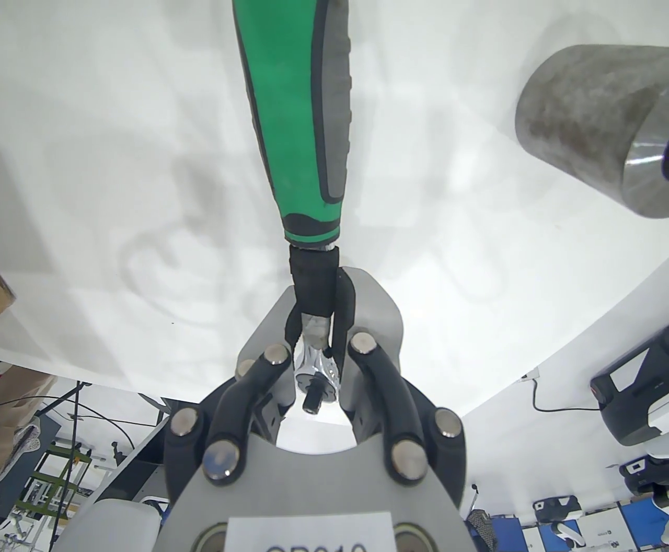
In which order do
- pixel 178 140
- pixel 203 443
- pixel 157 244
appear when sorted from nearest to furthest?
pixel 203 443, pixel 178 140, pixel 157 244

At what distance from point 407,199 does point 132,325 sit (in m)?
0.206

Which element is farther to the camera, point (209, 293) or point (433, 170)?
point (209, 293)

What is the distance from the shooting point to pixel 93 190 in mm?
116

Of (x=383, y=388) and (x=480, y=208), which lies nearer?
(x=383, y=388)

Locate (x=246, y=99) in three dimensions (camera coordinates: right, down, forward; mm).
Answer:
(-30, -65, 90)

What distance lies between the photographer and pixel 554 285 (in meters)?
0.137

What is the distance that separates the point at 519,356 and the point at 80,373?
15.57 inches

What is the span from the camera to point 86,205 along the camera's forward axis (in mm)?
121

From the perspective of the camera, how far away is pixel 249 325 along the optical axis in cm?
17.6

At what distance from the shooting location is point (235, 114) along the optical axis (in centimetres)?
9.3

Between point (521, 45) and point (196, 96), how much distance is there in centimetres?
11.4

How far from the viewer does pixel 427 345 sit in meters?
0.177

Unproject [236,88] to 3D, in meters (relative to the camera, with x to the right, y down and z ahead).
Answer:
(-0.033, -0.067, 0.088)

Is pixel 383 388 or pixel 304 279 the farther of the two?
pixel 304 279

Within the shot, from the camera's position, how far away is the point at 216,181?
11.1cm

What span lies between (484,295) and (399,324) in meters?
0.081

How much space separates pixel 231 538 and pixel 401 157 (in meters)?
0.121

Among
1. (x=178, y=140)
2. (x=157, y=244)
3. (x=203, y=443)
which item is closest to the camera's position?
(x=203, y=443)

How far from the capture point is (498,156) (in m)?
0.098

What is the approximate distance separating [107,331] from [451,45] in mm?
268

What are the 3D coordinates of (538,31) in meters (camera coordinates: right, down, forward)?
(0.068, -0.079, 0.071)

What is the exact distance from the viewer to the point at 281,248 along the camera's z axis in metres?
0.133
